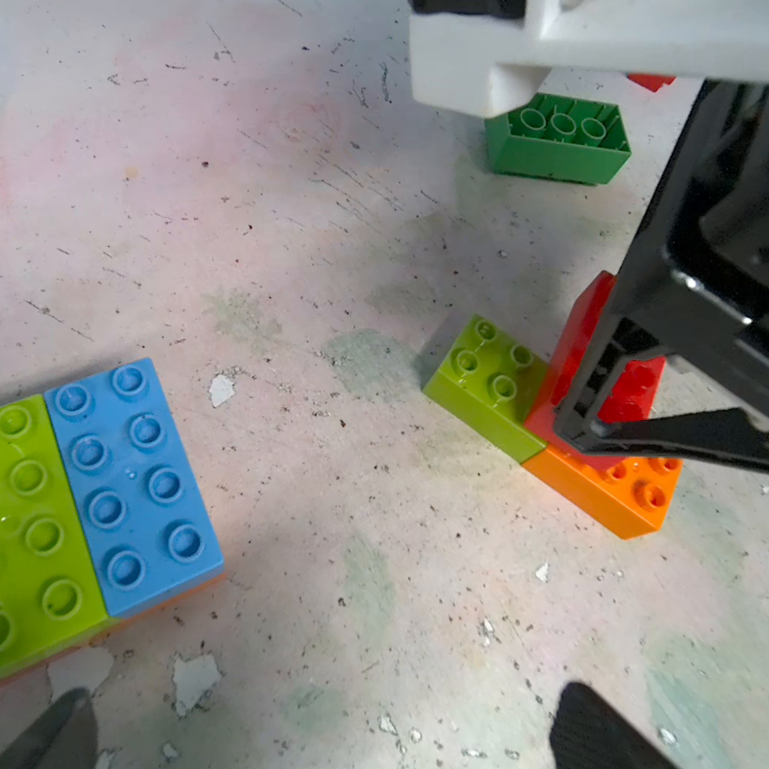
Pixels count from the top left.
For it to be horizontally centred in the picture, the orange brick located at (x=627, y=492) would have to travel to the left.
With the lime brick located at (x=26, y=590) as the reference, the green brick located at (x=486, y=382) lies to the right in the picture.
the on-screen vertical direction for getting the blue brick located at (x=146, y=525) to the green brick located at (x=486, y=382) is up
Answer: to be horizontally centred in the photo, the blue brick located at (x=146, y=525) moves right.
